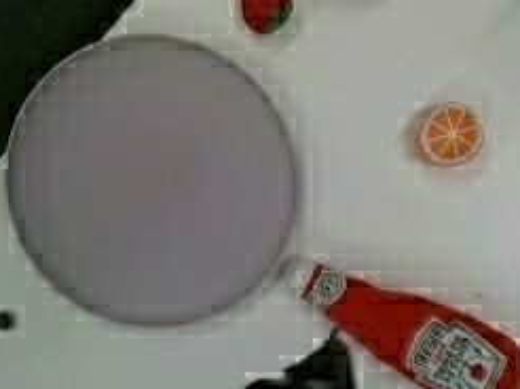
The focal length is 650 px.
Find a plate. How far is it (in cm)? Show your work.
Location: (151, 178)
Edge pixels: (7, 179), (296, 179)
Span in the image = 296 - 7 = 289 px
Physical span ≈ 24.3 cm
Distance = focal length * physical span / span in the image = 650 * 24.3 / 289 = 54.7 cm
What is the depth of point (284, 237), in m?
0.569
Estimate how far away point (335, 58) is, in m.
0.579
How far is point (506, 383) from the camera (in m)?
0.504
